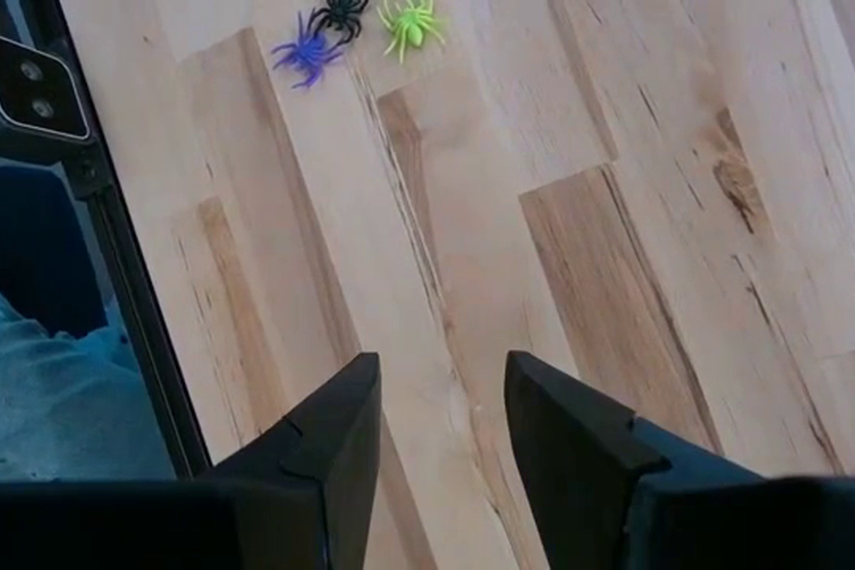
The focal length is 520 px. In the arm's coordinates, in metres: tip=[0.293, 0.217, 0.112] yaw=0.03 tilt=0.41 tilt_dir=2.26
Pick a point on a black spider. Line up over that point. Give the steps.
Black spider: at (347, 26)
Where the gripper would land: (497, 318)
Gap right in the picture ≈ -0.068 m
Gap up in the picture ≈ 0.132 m
Picture right, in the arm's axes = (cos(yaw), sin(yaw)) = (cos(0.03), sin(0.03)) = (1.000, 0.030)
Picture up, in the arm's axes = (-sin(yaw), cos(yaw)) = (-0.030, 1.000)
Move = gap right × picture right + gap up × picture up = -0.068 × (1.000, 0.030) + 0.132 × (-0.030, 1.000) = (-0.072, 0.130) m
Target = tip + move = (0.293, 0.217) + (-0.072, 0.130) = (0.221, 0.347) m
Distance to move = √((-0.072)² + 0.130²) = 0.149 m
Lined up to begin with (within 0.02 m)? 0.149 ≥ 0.02, so no
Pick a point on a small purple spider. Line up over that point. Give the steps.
Small purple spider: at (307, 56)
Where the gripper would land: (497, 318)
Gap right in the picture ≈ -0.087 m
Gap up in the picture ≈ 0.121 m
Picture right, in the arm's axes = (cos(yaw), sin(yaw)) = (cos(0.03), sin(0.03)) = (1.000, 0.030)
Picture up, in the arm's axes = (-sin(yaw), cos(yaw)) = (-0.030, 1.000)
Move = gap right × picture right + gap up × picture up = -0.087 × (1.000, 0.030) + 0.121 × (-0.030, 1.000) = (-0.091, 0.118) m
Target = tip + move = (0.293, 0.217) + (-0.091, 0.118) = (0.202, 0.335) m
Distance to move = √((-0.091)² + 0.118²) = 0.149 m
Lined up to begin with (within 0.02 m)? 0.149 ≥ 0.02, so no
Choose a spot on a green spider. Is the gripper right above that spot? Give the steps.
Green spider: at (410, 24)
Where the gripper would land: (497, 318)
Gap right in the picture ≈ -0.038 m
Gap up in the picture ≈ 0.129 m
Picture right, in the arm's axes = (cos(yaw), sin(yaw)) = (cos(0.03), sin(0.03)) = (1.000, 0.030)
Picture up, in the arm's axes = (-sin(yaw), cos(yaw)) = (-0.030, 1.000)
Move = gap right × picture right + gap up × picture up = -0.038 × (1.000, 0.030) + 0.129 × (-0.030, 1.000) = (-0.042, 0.128) m
Target = tip + move = (0.293, 0.217) + (-0.042, 0.128) = (0.251, 0.345) m
Distance to move = √((-0.042)² + 0.128²) = 0.135 m
Lined up (within 0.02 m)? 0.135 ≥ 0.02, so no
